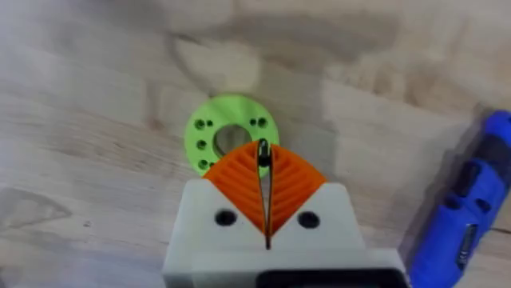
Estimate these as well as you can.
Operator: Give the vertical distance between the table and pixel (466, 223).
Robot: About 1.7in
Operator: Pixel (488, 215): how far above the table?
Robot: About 1.6in
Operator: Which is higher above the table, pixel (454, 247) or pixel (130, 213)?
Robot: Pixel (454, 247)
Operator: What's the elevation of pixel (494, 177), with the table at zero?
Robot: About 1.5in
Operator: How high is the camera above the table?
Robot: About 12.1in
